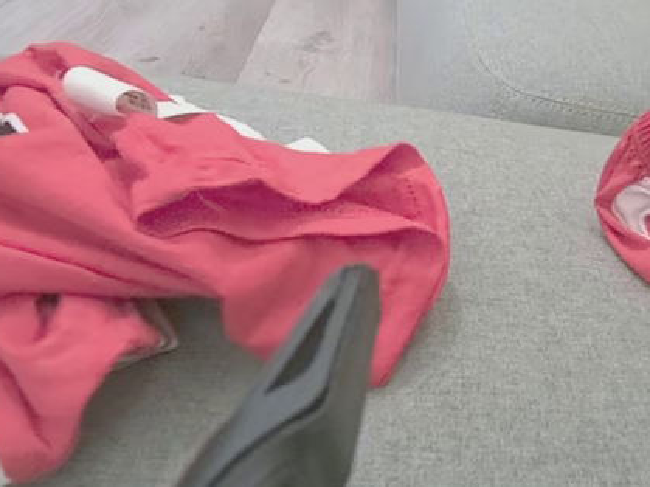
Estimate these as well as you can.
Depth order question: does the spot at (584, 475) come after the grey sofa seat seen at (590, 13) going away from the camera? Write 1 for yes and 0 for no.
0

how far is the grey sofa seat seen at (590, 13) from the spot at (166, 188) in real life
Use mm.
About 606 mm

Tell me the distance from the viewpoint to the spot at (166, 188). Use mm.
About 210 mm

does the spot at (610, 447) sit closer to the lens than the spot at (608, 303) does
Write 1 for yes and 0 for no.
1

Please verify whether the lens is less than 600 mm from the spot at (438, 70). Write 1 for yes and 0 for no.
0

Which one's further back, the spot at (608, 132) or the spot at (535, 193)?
The spot at (608, 132)

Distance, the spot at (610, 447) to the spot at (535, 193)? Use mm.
About 153 mm

